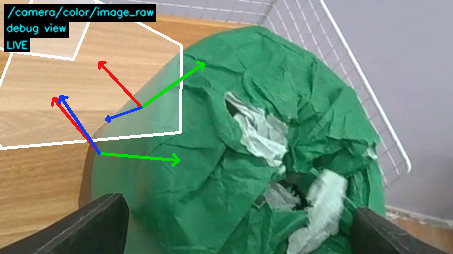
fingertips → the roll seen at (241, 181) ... 2cm
